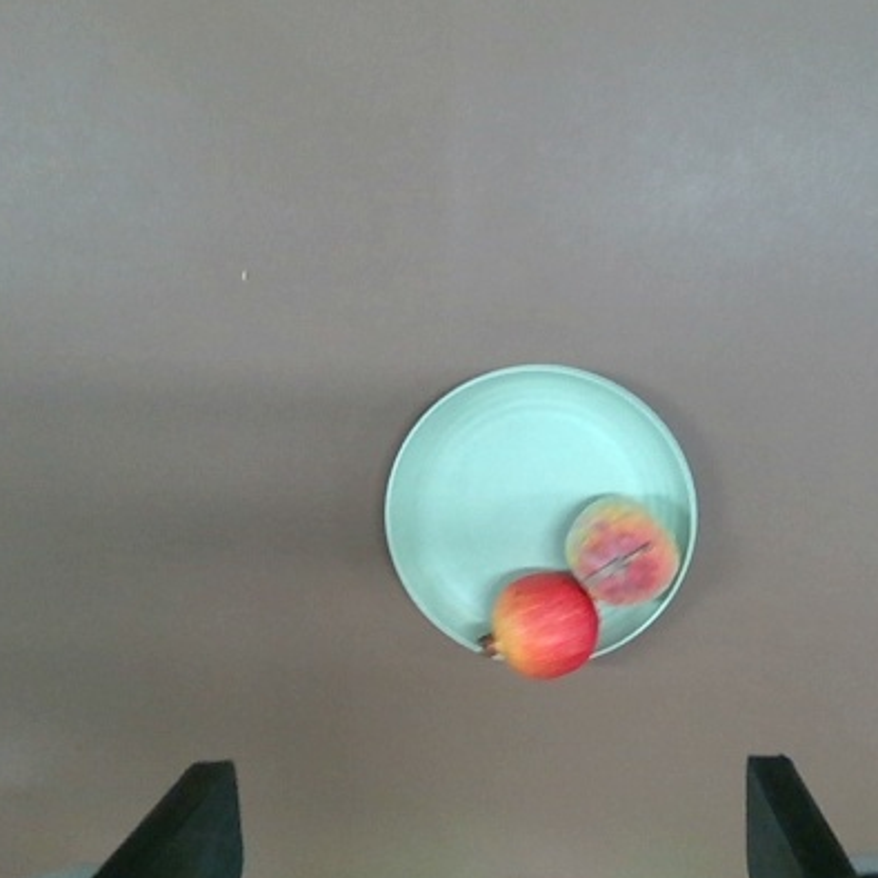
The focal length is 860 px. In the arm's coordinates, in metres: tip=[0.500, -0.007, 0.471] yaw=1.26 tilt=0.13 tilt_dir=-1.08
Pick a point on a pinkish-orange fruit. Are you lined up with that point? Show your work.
Pinkish-orange fruit: pixel (621, 552)
Where the gripper would land: (585, 411)
Error right in the image ~ 0.026 m
Error up in the image ~ -0.090 m
Image right, in the arm's axes = (cos(yaw), sin(yaw)) = (cos(1.26), sin(1.26)) = (0.306, 0.952)
Image up, in the arm's axes = (-sin(yaw), cos(yaw)) = (-0.952, 0.306)
Move = error right * image right + error up * image up = 0.026 * (0.306, 0.952) + (-0.090) * (-0.952, 0.306) = (0.094, -0.003) m
Goal = tip + move = (0.500, -0.007) + (0.094, -0.003) = (0.594, -0.010) m
Length of the move = sqrt(0.094**2 + (-0.003)**2) = 0.094 m
Lined up (within 0.02 m)? 0.094 >= 0.02, so no
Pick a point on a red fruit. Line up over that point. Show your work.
Red fruit: pixel (547, 619)
Where the gripper would land: (585, 411)
Error right in the image ~ -0.025 m
Error up in the image ~ -0.140 m
Image right, in the arm's axes = (cos(yaw), sin(yaw)) = (cos(1.26), sin(1.26)) = (0.306, 0.952)
Image up, in the arm's axes = (-sin(yaw), cos(yaw)) = (-0.952, 0.306)
Move = error right * image right + error up * image up = -0.025 * (0.306, 0.952) + (-0.140) * (-0.952, 0.306) = (0.126, -0.067) m
Goal = tip + move = (0.500, -0.007) + (0.126, -0.067) = (0.626, -0.074) m
Length of the move = sqrt(0.126**2 + (-0.067)**2) = 0.143 m
Lined up before the move (within 0.02 m)? 0.143 >= 0.02, so no
